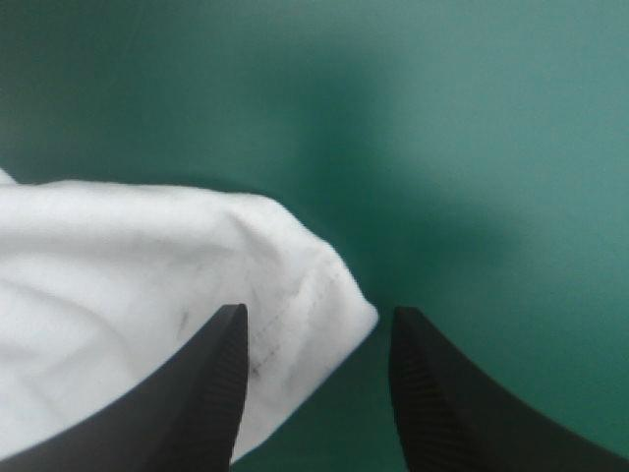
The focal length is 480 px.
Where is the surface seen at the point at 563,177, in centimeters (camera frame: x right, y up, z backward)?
(6.3, 0.9, -12.4)

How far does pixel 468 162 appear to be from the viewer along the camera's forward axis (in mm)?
124

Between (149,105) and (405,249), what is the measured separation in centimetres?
7.6

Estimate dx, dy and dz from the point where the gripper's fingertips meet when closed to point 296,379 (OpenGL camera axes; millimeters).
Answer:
(-6, -13, -9)

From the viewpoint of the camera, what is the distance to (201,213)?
0.122m

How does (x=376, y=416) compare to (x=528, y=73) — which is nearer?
(x=528, y=73)

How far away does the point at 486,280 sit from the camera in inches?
5.16

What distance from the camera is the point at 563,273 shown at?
0.426ft

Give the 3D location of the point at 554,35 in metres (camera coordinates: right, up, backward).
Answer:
(0.057, 0.042, -0.117)

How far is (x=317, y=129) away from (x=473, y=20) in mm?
45

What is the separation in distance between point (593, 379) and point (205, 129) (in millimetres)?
127

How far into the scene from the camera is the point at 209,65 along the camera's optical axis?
0.121 meters

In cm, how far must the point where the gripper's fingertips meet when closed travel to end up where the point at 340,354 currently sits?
1.0

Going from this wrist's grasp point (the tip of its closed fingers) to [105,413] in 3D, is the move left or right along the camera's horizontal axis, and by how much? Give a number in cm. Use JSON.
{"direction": "left", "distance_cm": 3.3}

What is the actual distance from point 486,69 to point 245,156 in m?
0.063

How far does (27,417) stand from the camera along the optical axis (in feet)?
0.442

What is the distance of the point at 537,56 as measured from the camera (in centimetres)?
11.8

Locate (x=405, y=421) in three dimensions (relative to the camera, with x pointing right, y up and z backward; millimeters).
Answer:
(20, -45, -106)

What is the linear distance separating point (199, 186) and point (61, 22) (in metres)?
0.051

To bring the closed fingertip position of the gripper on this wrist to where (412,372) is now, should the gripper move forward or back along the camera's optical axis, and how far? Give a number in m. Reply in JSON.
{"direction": "back", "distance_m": 0.023}

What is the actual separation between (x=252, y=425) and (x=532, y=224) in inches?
3.66

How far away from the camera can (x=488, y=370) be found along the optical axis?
13.8 cm

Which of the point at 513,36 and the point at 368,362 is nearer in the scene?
the point at 513,36

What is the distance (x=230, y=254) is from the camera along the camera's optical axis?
12.6 centimetres
